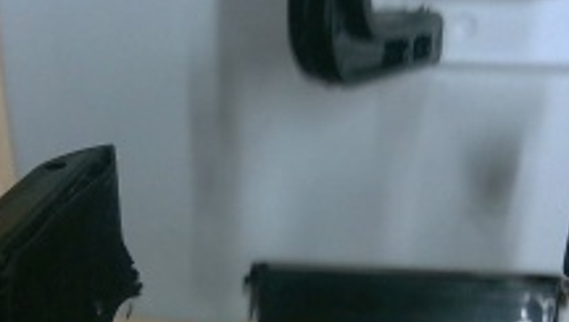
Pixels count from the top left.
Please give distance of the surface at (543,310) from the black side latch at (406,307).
0.030 metres.
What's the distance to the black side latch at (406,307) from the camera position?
0.130 metres.
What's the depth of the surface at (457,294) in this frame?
0.129 metres.
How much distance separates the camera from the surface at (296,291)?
0.133 metres.
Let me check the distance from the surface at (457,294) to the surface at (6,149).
0.238 metres.
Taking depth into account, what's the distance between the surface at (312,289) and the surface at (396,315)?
0.020 metres.
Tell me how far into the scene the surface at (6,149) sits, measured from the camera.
0.285 metres.
